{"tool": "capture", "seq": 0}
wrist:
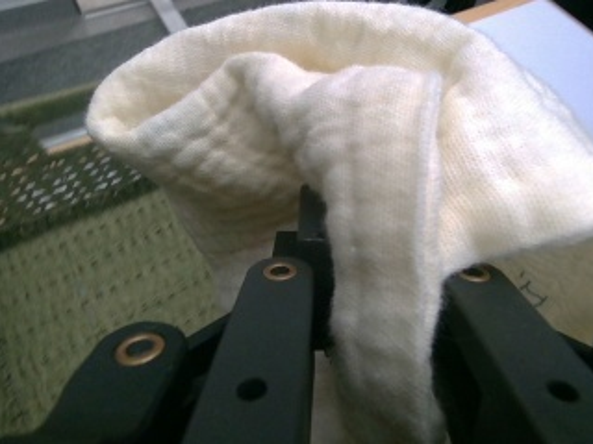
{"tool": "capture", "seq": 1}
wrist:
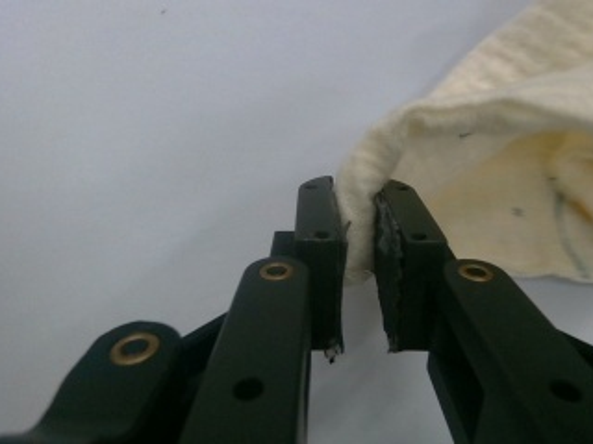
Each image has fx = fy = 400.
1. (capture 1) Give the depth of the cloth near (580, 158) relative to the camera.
Approximately 0.135m.
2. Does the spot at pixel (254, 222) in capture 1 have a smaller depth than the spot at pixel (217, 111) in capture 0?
No.
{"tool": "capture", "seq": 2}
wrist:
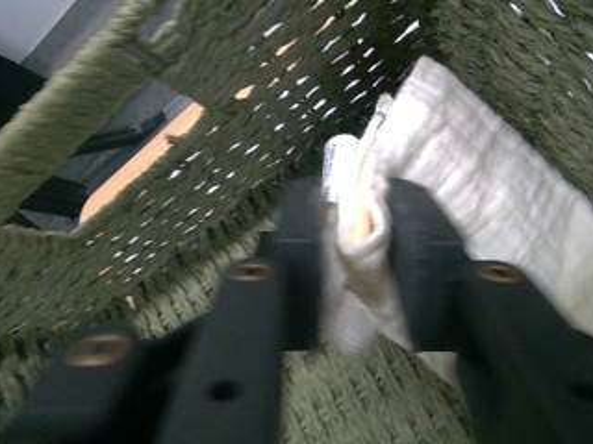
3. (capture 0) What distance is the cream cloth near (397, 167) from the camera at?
Approximately 0.073m.
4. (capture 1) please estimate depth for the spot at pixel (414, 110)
Approximately 0.114m.
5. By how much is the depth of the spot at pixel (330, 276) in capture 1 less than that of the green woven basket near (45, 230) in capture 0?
0.259m.
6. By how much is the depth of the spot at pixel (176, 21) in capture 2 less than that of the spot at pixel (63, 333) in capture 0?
0.192m.
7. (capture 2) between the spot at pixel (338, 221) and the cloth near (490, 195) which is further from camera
The cloth near (490, 195).
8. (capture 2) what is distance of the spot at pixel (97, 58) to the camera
Approximately 0.108m.
